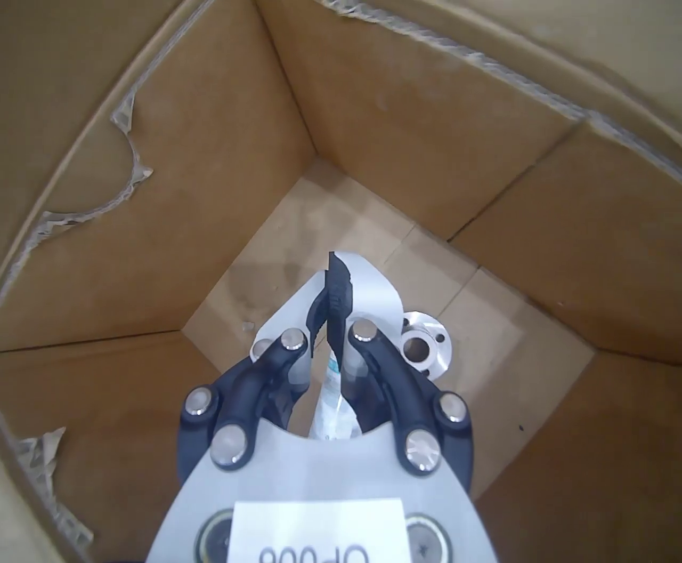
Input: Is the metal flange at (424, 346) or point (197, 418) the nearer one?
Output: When the metal flange at (424, 346) and point (197, 418) are compared by distance to the camera, the closer is point (197, 418).
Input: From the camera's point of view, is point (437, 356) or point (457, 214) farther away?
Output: Depth comparison of point (457, 214) and point (437, 356): the farther is point (437, 356).
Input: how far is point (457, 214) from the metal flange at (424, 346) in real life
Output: Straight-line distance, the metal flange at (424, 346) to point (457, 214): 11 cm.
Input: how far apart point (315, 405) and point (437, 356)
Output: As the crow flies, point (315, 405) to point (437, 356) is 11 cm.
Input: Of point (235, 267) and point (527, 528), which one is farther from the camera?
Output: As for point (527, 528) and point (235, 267), the farther away is point (235, 267).
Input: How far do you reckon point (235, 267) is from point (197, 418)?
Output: As the crow flies, point (235, 267) to point (197, 418) is 20 cm.
